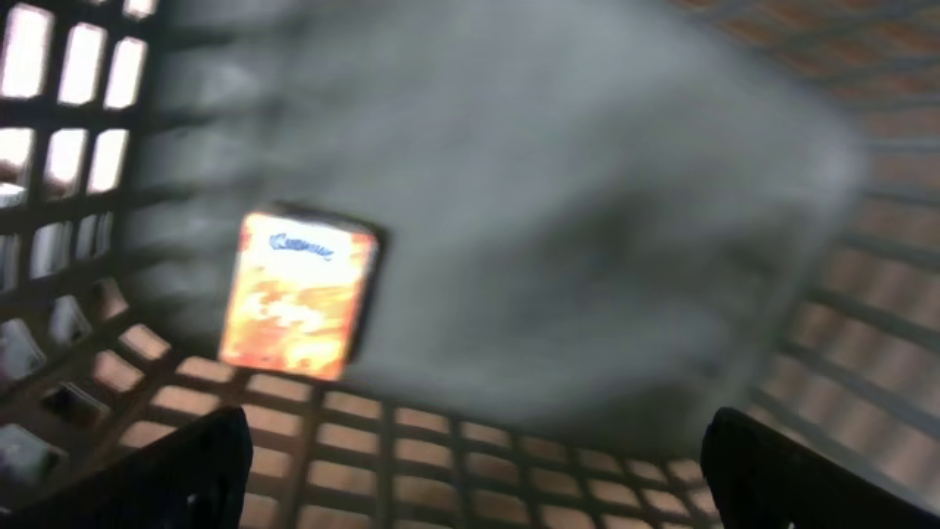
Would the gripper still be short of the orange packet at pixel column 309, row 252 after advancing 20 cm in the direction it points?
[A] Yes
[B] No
[B] No
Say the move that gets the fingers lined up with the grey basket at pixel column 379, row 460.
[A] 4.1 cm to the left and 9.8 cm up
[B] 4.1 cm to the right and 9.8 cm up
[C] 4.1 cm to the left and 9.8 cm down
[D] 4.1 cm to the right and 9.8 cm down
[C] 4.1 cm to the left and 9.8 cm down
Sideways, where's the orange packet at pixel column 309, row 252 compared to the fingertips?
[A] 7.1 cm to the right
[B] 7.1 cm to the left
[B] 7.1 cm to the left
